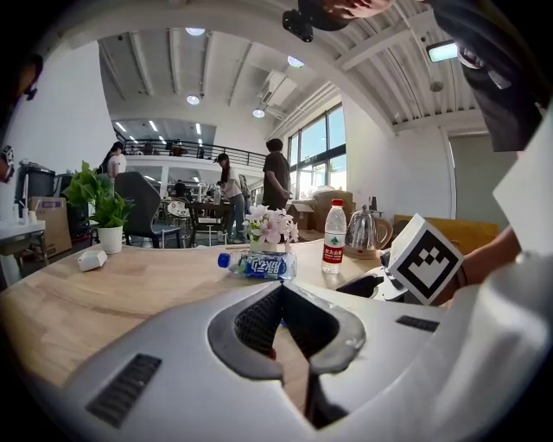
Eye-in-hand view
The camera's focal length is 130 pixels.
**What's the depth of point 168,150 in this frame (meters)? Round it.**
4.5

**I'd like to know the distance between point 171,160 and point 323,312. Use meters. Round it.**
6.8

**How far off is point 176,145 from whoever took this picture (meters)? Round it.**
4.7

